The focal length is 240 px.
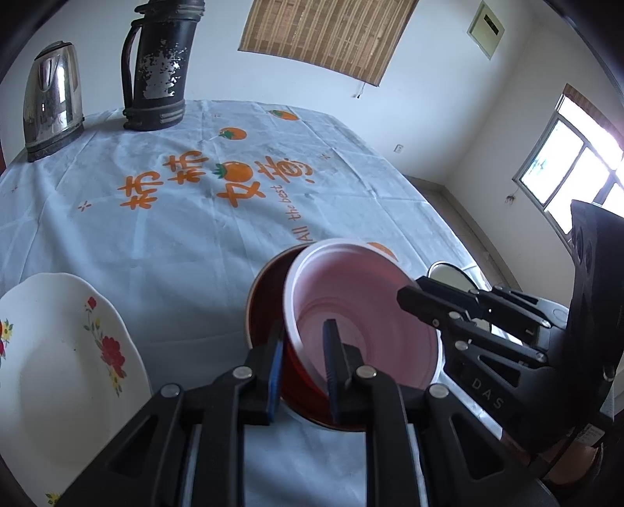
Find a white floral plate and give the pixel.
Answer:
(66, 367)

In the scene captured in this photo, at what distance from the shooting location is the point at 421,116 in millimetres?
1855

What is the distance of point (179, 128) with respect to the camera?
349mm

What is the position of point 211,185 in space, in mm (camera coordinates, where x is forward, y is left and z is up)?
(267, 115, 100)

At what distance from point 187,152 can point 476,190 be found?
131.51 inches

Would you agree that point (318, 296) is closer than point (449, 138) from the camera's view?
Yes

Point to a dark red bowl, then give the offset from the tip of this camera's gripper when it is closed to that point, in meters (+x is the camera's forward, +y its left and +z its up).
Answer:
(265, 308), offset (-0.001, 0.021, 0.012)

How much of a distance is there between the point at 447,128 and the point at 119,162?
300.0cm

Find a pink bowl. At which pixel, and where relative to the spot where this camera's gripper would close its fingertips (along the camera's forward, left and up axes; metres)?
(363, 316), offset (0.044, -0.044, -0.003)

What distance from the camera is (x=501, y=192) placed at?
6.912 feet

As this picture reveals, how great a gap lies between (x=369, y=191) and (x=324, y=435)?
0.36m

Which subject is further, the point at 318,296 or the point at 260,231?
the point at 260,231

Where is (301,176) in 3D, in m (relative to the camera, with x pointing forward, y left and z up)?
(0.340, 0.005, 0.135)

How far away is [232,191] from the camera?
27.0 cm

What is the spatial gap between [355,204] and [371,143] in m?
2.08

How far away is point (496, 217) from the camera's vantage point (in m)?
2.24

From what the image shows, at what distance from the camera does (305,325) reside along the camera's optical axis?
16.2cm

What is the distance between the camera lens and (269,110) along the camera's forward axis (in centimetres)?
53.1

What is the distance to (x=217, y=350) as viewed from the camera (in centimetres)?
15.7
